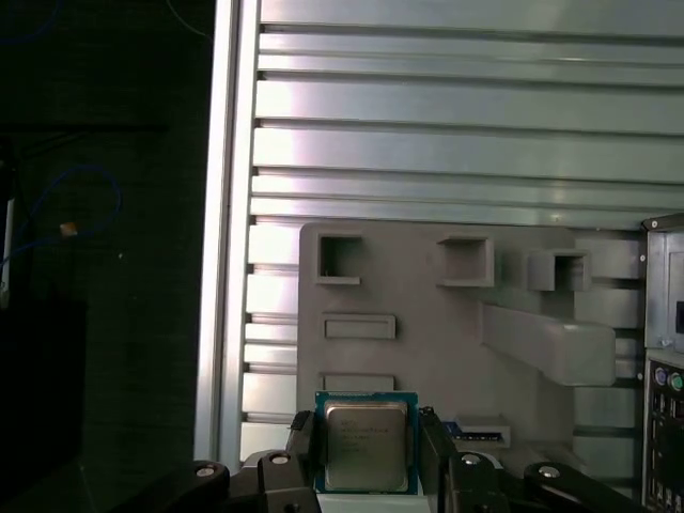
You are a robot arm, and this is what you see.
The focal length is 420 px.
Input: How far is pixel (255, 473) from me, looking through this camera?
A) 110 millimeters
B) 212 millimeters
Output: A)
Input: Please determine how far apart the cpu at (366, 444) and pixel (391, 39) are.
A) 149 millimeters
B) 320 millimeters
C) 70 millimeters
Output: B)
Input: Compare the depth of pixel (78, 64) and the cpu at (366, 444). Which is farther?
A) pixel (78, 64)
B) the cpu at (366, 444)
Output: A)
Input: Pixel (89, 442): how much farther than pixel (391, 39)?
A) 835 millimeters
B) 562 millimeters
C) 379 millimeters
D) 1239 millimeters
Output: A)
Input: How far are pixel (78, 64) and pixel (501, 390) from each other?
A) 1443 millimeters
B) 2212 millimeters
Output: A)
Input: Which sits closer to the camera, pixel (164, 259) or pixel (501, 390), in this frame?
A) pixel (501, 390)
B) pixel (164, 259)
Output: A)
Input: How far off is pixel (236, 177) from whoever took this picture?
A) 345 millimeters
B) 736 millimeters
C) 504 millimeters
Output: A)
